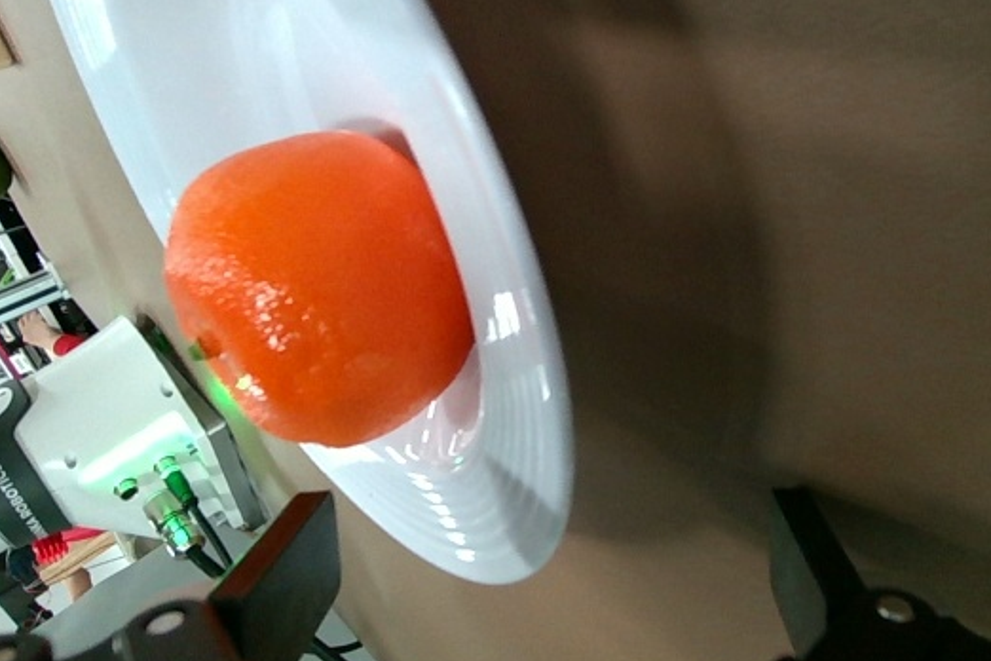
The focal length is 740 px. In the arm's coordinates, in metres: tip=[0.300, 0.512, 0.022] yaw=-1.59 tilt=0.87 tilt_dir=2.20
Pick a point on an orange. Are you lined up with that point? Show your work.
Orange: at (310, 266)
Where the gripper would land if lowered vertically: (556, 498)
Error right in the picture ≈ -0.044 m
Error up in the picture ≈ 0.054 m
Picture right, in the arm's axes = (cos(yaw), sin(yaw)) = (cos(-1.59), sin(-1.59)) = (-0.019, -1.000)
Picture up, in the arm's axes = (-sin(yaw), cos(yaw)) = (1.000, -0.019)
Move = error right · picture right + error up · picture up = -0.044 · (-0.019, -1.000) + 0.054 · (1.000, -0.019) = (0.055, 0.043) m
Target = tip + move = (0.300, 0.512) + (0.055, 0.043) = (0.355, 0.555) m
Distance to move = √(0.055² + 0.043²) = 0.070 m
Lined up (within 0.02 m)? 0.070 ≥ 0.02, so no
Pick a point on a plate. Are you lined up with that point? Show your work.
Plate: at (240, 4)
Where the gripper would land if lowered vertically: (556, 498)
Error right in the picture ≈ -0.124 m
Error up in the picture ≈ 0.083 m
Picture right, in the arm's axes = (cos(yaw), sin(yaw)) = (cos(-1.59), sin(-1.59)) = (-0.019, -1.000)
Picture up, in the arm's axes = (-sin(yaw), cos(yaw)) = (1.000, -0.019)
Move = error right · picture right + error up · picture up = -0.124 · (-0.019, -1.000) + 0.083 · (1.000, -0.019) = (0.085, 0.122) m
Target = tip + move = (0.300, 0.512) + (0.085, 0.122) = (0.385, 0.634) m
Distance to move = √(0.085² + 0.122²) = 0.149 m
Lined up (within 0.02 m)? 0.149 ≥ 0.02, so no
